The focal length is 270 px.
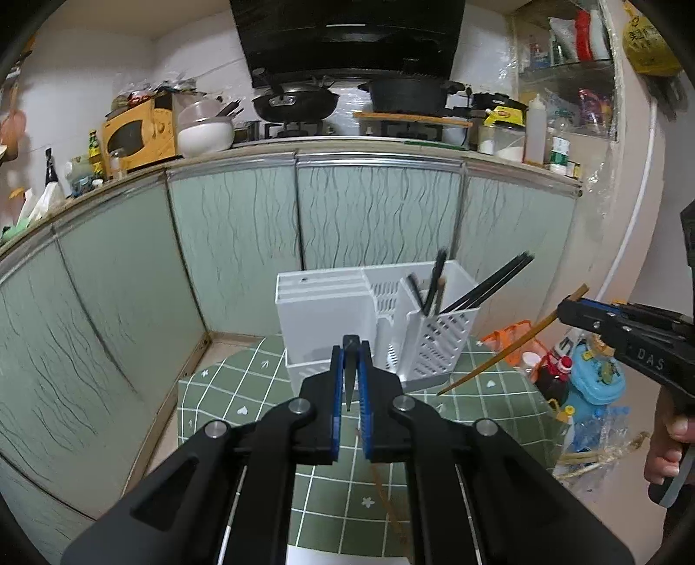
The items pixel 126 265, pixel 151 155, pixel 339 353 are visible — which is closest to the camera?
pixel 339 353

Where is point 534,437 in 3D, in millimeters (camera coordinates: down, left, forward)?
(225, -284, 286)

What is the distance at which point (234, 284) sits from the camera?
872mm

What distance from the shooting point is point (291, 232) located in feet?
2.474

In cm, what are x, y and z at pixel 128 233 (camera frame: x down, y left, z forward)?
(-15.8, 61.2, 54.7)

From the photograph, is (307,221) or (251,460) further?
(307,221)

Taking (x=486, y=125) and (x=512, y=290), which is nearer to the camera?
(x=486, y=125)

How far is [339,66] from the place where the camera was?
867mm

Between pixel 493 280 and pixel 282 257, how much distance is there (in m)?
0.649

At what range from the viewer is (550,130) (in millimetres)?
586

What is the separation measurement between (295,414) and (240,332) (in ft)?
3.368

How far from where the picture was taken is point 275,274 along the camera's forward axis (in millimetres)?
837

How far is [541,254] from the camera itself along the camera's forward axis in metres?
0.708

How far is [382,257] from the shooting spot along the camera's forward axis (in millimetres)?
780

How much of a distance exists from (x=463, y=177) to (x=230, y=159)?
25.36 inches

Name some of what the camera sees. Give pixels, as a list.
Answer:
- thin black chopstick (349, 378)

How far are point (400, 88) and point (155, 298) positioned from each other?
3.449 ft

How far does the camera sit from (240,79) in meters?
0.924
